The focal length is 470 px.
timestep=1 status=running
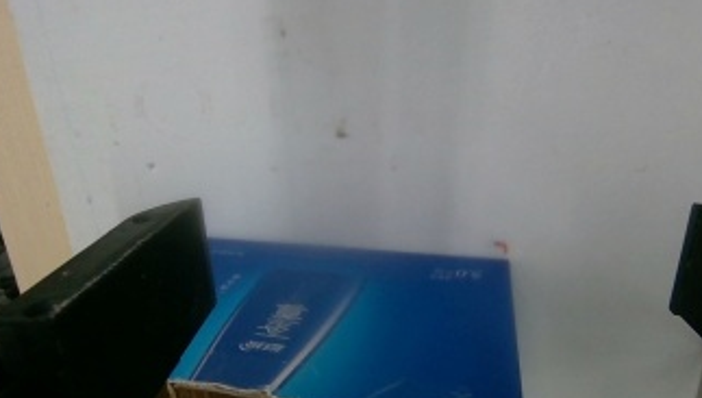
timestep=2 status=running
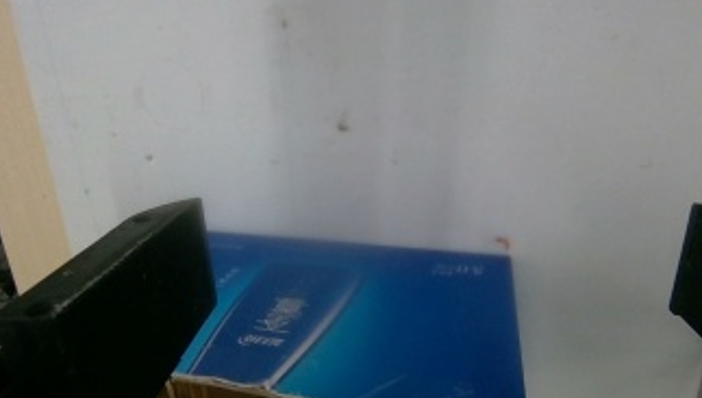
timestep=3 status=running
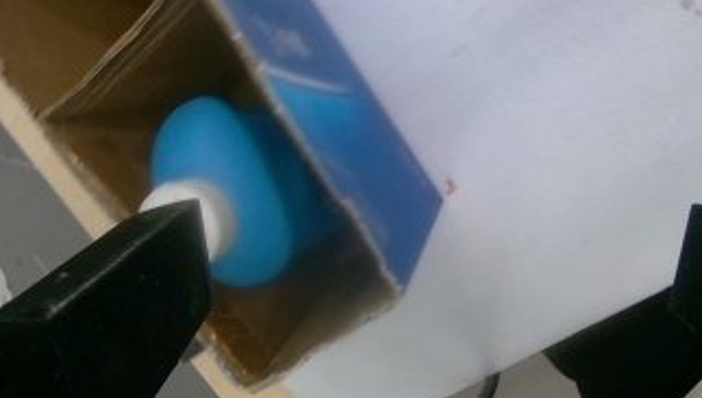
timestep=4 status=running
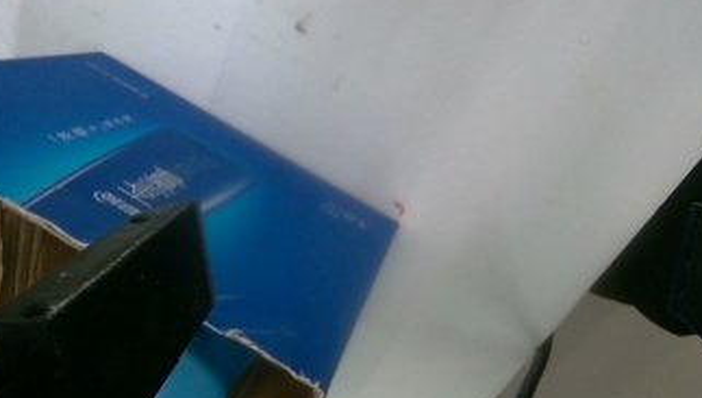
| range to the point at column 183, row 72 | 33.9 cm |
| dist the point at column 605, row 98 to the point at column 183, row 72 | 27.8 cm |
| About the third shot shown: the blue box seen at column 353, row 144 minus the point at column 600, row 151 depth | -7.2 cm |
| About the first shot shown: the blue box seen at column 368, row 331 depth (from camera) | 24.5 cm |
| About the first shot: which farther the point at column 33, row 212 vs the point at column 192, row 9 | the point at column 33, row 212 |
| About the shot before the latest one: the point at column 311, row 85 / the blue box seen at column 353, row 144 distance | 3.4 cm |
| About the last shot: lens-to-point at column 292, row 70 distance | 31.7 cm |
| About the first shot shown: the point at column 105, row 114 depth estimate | 37.2 cm |
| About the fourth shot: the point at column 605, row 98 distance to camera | 27.0 cm |
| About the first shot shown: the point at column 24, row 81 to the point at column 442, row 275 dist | 35.8 cm |
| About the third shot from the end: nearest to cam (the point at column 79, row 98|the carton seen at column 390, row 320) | the carton seen at column 390, row 320 |
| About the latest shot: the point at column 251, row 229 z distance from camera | 25.5 cm |
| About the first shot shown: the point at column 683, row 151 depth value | 27.3 cm |
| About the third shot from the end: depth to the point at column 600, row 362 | 32.8 cm |
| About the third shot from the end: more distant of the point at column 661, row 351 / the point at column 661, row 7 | the point at column 661, row 351 |
